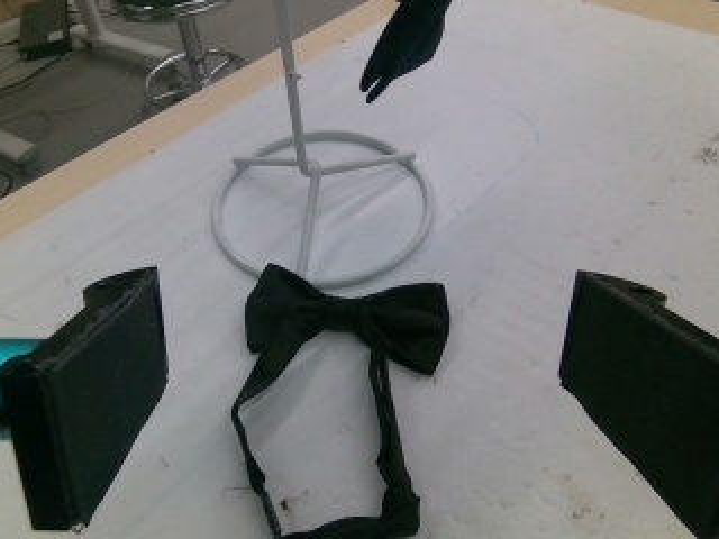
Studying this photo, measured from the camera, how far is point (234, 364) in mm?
237

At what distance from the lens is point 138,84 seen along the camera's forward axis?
63.46 inches

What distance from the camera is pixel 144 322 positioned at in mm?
78

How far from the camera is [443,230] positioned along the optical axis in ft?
0.96

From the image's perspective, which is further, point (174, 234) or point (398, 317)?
point (174, 234)

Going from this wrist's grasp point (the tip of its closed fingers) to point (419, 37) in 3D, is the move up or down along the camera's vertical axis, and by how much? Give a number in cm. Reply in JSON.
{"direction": "up", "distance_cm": 11.2}

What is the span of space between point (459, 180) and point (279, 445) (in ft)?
0.65

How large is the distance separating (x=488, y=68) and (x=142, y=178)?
28.2 centimetres

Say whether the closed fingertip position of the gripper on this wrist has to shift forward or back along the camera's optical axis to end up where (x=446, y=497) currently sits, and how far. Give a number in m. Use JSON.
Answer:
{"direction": "forward", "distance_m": 0.087}

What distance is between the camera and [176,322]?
0.25 m

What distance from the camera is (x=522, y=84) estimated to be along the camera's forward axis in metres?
0.39

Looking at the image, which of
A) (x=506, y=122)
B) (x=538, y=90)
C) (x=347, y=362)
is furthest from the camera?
(x=538, y=90)

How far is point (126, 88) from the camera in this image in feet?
5.26

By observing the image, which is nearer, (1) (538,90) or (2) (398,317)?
(2) (398,317)

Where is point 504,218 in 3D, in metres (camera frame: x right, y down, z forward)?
(0.085, -0.030, 0.297)

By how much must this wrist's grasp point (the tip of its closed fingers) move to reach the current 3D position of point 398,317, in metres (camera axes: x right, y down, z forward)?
(0.019, 0.016, 0.125)

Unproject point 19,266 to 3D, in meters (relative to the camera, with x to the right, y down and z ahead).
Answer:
(-0.206, -0.002, 0.277)

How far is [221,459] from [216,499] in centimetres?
1.7

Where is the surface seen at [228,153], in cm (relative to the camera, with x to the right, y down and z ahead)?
(-9.4, -8.2, 33.9)

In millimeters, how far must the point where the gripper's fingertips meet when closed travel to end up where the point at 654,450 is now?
62

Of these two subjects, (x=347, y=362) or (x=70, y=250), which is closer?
(x=347, y=362)

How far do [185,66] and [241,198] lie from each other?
1364 mm

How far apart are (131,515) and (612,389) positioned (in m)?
0.20

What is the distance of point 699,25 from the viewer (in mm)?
469

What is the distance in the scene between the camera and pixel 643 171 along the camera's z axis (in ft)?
1.06

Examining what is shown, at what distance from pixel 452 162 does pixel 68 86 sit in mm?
1779

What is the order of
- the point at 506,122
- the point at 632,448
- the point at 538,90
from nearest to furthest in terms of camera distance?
the point at 632,448
the point at 506,122
the point at 538,90
